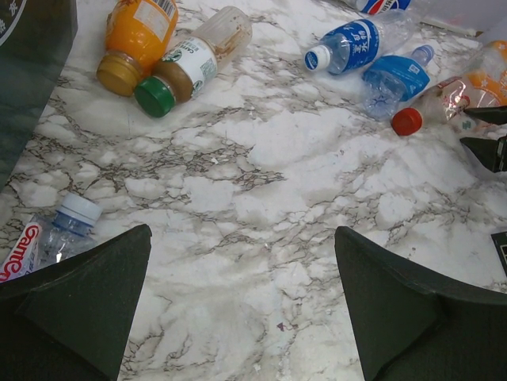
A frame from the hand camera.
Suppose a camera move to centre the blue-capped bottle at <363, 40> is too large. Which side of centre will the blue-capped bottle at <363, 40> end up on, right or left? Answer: Left.
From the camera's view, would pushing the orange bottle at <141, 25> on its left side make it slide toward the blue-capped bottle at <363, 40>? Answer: Yes.
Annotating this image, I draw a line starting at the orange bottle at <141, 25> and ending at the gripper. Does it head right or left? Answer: Right.
